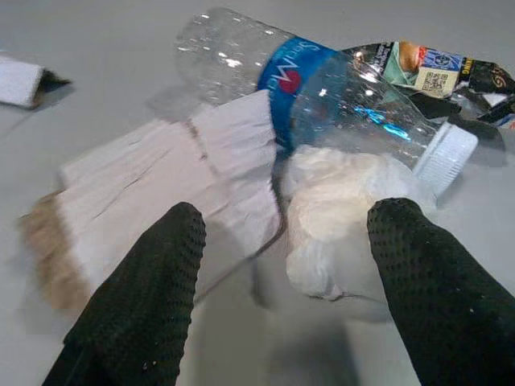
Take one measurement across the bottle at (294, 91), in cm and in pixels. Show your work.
Physical span ≈ 14.7 cm
Edge pixels: (176, 52), (472, 150)
Apparent span = √((472 − 176)² + (150 − 52)²) = 312 px
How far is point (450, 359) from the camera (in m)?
0.064
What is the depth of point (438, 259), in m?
0.068
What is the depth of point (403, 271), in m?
0.081
